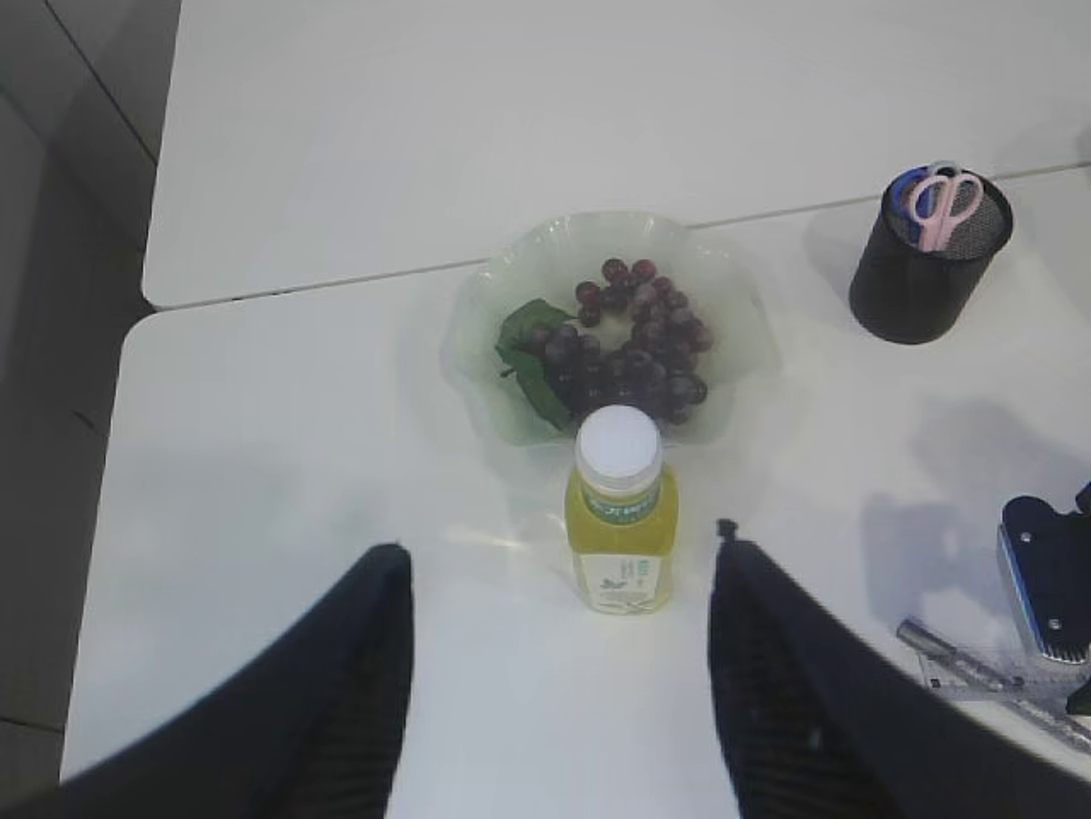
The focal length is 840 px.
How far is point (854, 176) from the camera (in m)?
0.718
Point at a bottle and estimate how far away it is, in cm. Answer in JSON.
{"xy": [623, 493], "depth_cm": 39.4}
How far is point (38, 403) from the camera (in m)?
1.104
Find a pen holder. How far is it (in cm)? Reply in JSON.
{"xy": [907, 294], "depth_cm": 58.5}
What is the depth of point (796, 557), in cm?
56.0
